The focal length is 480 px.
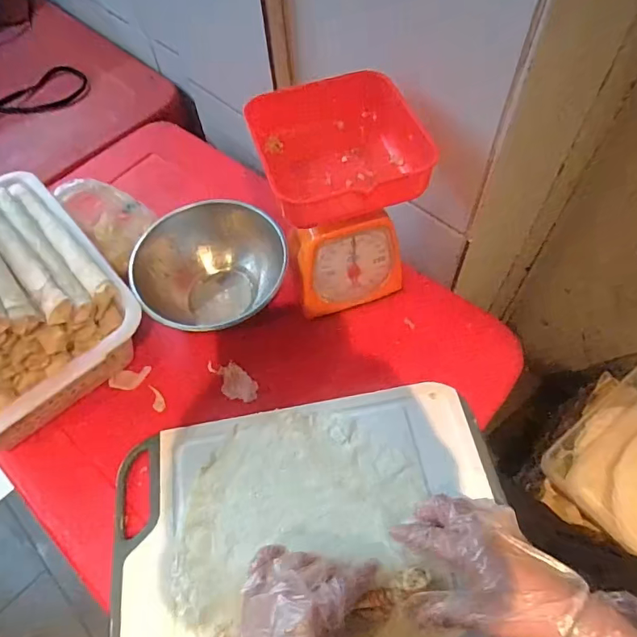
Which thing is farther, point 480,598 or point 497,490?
point 497,490

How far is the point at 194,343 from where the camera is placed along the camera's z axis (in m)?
0.546

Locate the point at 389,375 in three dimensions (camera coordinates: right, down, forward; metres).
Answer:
(0.078, 0.063, 0.529)

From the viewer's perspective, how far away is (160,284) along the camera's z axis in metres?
0.561

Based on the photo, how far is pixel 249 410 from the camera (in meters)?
0.511

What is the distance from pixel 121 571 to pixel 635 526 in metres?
0.675

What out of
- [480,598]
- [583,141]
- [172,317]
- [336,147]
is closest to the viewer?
[480,598]

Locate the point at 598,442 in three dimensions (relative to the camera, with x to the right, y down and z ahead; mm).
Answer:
(441, 195, 751)

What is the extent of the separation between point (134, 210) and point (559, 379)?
2.892 feet

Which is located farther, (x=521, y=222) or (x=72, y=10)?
(x=72, y=10)

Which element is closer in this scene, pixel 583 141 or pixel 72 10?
pixel 583 141

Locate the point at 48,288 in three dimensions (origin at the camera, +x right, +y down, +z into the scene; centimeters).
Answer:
(-25.3, -2.8, 44.7)

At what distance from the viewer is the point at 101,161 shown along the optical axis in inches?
27.68

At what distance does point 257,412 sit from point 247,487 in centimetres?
7.7

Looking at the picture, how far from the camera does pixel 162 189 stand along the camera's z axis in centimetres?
68.3

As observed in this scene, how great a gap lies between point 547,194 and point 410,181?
391 millimetres

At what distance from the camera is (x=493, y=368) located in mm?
521

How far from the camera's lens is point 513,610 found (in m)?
0.340

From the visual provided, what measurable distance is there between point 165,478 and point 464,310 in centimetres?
37.0

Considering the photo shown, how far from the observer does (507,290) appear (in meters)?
0.902

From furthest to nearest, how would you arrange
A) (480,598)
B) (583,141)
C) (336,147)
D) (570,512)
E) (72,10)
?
1. (72,10)
2. (570,512)
3. (583,141)
4. (336,147)
5. (480,598)

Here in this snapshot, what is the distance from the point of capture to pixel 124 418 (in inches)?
20.03

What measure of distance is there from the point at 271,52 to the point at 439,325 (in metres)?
0.380
